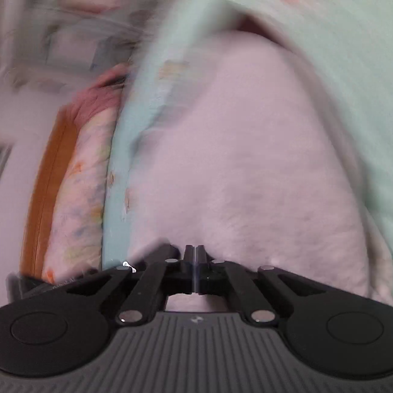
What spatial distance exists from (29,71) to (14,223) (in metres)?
2.001

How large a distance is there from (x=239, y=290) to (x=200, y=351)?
2.9 centimetres

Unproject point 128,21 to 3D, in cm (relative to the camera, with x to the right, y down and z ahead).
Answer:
(-69.8, -179.1, 171.2)

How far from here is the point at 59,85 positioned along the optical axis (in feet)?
6.904

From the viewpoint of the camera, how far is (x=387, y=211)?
0.291ft

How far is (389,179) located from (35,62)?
318.5 cm

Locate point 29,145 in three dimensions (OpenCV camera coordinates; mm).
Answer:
(-1571, -484, 1653)

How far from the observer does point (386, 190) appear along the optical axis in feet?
0.296

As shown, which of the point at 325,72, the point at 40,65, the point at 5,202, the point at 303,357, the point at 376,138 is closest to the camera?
the point at 303,357

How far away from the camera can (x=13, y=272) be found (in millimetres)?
1211

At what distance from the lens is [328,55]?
5.14 inches

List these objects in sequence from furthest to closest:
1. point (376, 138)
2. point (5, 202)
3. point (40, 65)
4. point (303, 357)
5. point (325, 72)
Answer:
point (40, 65) > point (5, 202) > point (325, 72) > point (376, 138) > point (303, 357)

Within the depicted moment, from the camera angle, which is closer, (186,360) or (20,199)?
(186,360)

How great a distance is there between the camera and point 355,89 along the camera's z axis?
0.361 ft

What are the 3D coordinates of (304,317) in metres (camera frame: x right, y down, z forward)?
(0.031, 0.034, 0.052)

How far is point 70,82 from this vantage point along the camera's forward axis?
2.194 metres

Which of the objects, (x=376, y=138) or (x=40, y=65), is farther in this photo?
(x=40, y=65)

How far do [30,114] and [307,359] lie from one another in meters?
2.631

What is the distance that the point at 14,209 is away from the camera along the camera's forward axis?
138.6 centimetres

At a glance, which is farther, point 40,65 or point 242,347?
point 40,65

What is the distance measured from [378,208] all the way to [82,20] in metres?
2.704

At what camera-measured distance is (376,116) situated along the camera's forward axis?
0.096 metres

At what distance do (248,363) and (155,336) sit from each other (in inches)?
0.98
